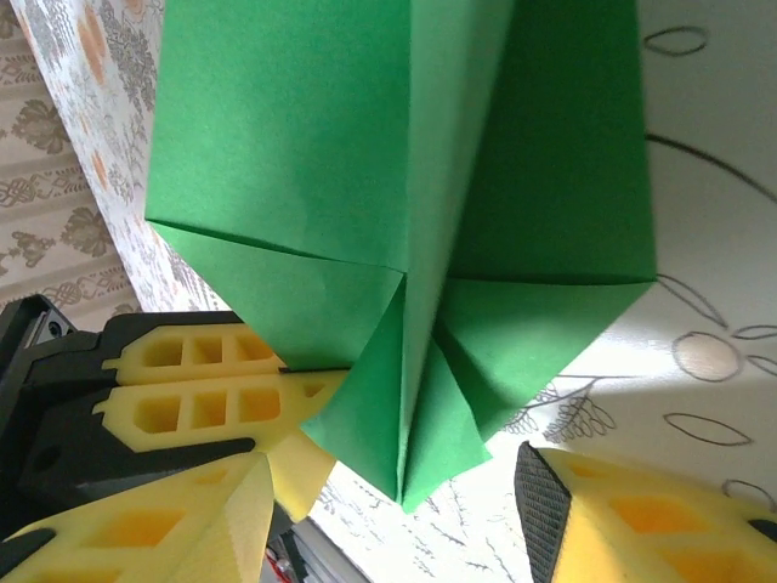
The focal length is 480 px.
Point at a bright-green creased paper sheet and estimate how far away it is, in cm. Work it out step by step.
Pixel: (384, 225)
Endpoints: (182, 255), (653, 255)
Apparent size = 653 − 182 = 471 px
Physical size ≈ 8.7 cm
Distance = focal length × physical size ÷ apparent size = 480 × 8.7 ÷ 471 = 8.9 cm
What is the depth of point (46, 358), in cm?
12.1
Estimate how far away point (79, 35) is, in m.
0.32
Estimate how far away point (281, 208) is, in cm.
9.1
